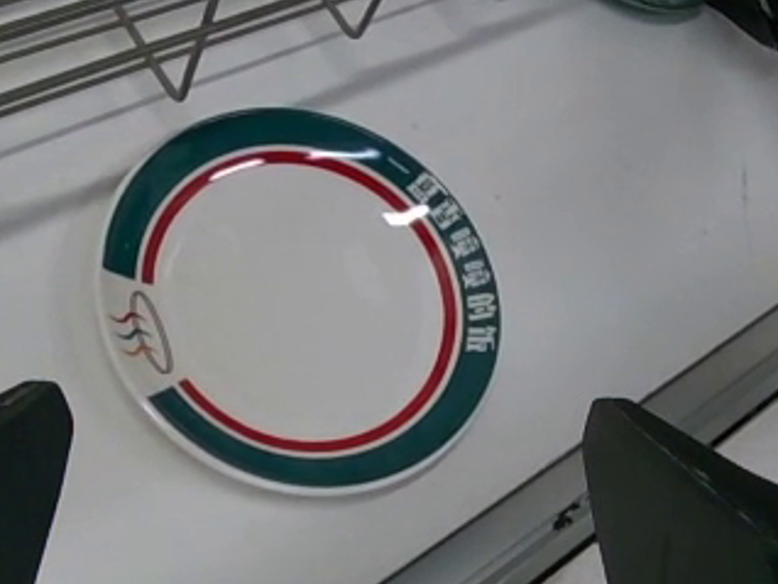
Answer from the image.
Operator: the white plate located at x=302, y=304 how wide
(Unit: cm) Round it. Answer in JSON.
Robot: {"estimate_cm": 20}
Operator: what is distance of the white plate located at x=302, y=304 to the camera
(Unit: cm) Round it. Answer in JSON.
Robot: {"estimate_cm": 47}
